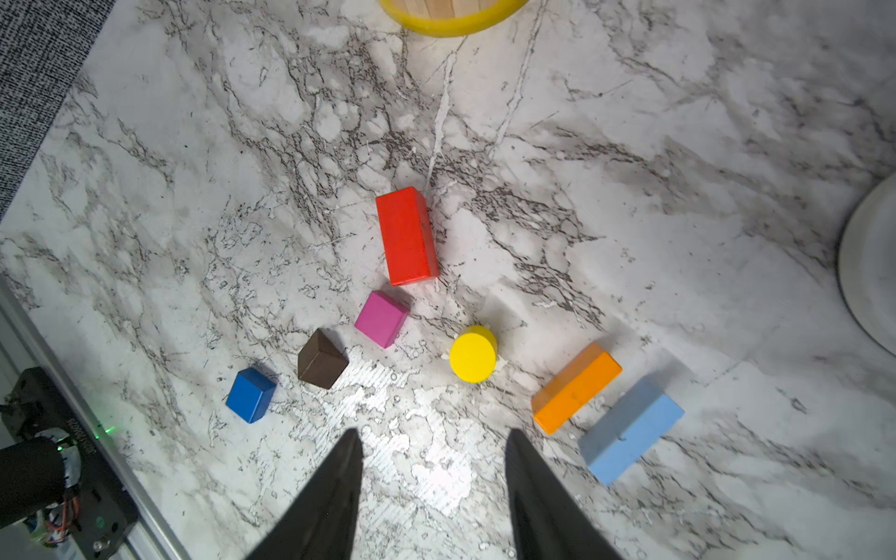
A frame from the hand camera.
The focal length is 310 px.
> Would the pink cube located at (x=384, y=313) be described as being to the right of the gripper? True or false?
False.
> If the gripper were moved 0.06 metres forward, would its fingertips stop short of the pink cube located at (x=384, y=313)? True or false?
True.
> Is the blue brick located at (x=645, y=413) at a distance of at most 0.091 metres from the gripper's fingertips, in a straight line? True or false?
False.
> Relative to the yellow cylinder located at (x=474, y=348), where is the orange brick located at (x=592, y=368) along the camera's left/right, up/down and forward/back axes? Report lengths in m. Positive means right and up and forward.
(0.068, -0.007, -0.016)
